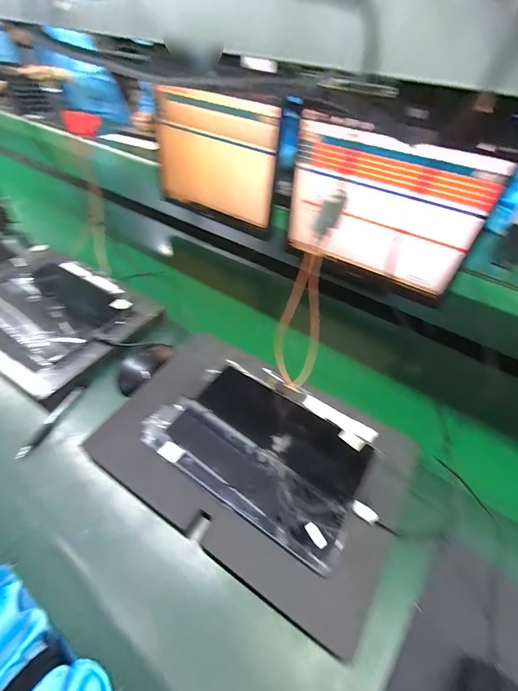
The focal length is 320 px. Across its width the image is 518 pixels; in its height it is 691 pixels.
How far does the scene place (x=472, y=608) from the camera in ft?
1.101

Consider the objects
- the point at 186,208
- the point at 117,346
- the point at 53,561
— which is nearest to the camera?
the point at 53,561

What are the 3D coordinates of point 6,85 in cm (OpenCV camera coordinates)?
(-127.5, -131.3, 160.5)

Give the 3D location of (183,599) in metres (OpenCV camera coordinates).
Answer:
(-0.081, 0.272, 0.339)

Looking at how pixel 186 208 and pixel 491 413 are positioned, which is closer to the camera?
pixel 491 413

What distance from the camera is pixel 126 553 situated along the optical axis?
0.365 metres

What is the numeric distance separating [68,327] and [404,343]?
26.49 inches

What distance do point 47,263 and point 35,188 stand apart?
2.454 feet

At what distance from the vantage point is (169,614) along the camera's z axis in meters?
0.330

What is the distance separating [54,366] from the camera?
0.494 m

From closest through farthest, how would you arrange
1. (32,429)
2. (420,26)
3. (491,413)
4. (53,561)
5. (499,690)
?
(420,26) → (499,690) → (53,561) → (32,429) → (491,413)

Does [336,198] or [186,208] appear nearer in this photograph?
[336,198]

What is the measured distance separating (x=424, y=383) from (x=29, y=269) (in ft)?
2.836

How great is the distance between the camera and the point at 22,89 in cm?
160.1

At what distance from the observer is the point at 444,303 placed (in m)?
0.772

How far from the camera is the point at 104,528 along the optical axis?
1.249 feet

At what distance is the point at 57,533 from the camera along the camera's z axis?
1.213 feet

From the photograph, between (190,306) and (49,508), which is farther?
(190,306)

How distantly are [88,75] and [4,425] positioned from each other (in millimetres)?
1845

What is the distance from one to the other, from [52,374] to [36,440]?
10.0 centimetres

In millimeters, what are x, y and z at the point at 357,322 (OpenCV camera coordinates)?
(237, -54, 765)

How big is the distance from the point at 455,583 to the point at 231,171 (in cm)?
123.3

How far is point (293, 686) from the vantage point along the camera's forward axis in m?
0.300
